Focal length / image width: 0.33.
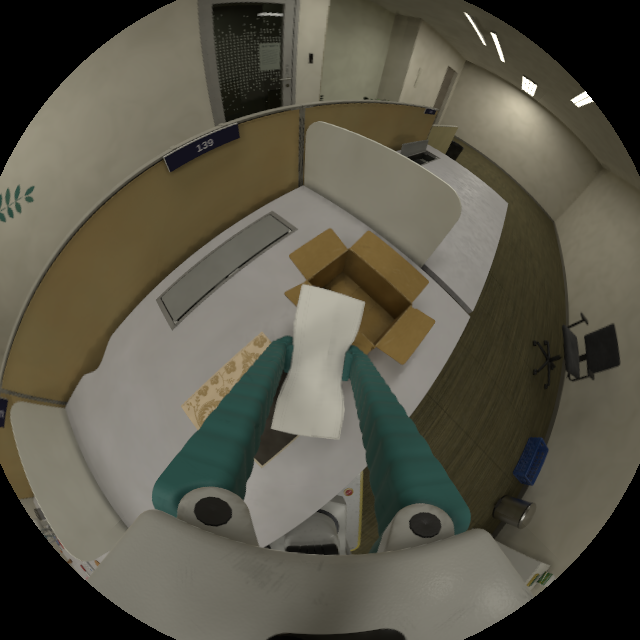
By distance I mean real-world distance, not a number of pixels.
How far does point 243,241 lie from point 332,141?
43.9cm

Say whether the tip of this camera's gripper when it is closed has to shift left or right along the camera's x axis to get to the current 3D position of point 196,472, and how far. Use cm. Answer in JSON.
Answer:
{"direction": "left", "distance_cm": 3.5}

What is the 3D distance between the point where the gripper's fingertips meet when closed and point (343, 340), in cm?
4.7

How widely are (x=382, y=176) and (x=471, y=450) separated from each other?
1777mm

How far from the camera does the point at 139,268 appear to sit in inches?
18.70

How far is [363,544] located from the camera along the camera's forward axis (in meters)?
0.81

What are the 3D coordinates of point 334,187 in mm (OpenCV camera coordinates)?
(52, -479, 660)

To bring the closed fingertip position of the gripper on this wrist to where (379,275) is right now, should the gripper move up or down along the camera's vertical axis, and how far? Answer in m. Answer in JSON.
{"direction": "up", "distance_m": 0.160}

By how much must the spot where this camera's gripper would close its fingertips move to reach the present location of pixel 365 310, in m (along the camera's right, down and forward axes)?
(0.126, -0.080, 0.265)

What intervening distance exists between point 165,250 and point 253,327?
1.312ft

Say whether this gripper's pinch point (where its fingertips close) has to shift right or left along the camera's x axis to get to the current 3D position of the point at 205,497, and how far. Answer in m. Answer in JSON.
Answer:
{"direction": "left", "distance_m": 0.026}

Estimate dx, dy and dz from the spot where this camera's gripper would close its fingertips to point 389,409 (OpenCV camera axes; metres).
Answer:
(0.044, 0.000, -0.183)

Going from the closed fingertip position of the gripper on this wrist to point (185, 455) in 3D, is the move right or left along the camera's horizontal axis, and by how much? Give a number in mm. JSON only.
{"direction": "left", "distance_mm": 42}

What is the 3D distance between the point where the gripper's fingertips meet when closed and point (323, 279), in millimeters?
283

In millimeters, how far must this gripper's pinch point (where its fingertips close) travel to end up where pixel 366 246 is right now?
324

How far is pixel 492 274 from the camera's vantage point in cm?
166.2

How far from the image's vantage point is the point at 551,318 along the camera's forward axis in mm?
1588

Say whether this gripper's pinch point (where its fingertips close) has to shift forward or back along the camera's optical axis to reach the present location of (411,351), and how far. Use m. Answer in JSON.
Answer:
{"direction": "forward", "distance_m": 0.097}

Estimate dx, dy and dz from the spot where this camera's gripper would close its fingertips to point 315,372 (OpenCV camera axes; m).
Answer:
(-0.003, 0.012, -0.036)

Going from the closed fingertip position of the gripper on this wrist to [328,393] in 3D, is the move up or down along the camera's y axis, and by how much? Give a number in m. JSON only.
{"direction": "down", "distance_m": 0.040}
